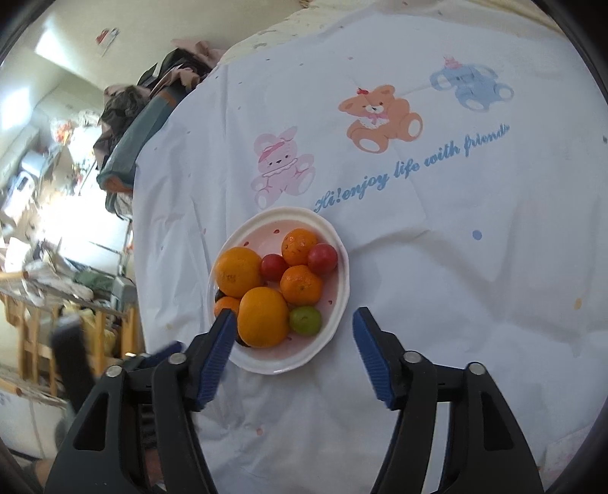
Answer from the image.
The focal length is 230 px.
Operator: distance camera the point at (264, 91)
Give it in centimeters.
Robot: I'd estimate 43.5 centimetres.
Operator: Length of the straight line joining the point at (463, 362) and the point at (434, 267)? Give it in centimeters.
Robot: ~9.0 centimetres
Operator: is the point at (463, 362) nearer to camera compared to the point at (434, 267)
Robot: Yep.
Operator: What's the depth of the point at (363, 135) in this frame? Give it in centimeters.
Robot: About 27.1 centimetres.
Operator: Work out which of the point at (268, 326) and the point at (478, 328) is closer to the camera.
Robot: The point at (478, 328) is nearer the lens.
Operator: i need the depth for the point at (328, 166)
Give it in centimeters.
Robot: I'd estimate 28.9 centimetres.
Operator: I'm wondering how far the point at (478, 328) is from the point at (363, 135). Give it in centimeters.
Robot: Around 25.9 centimetres.
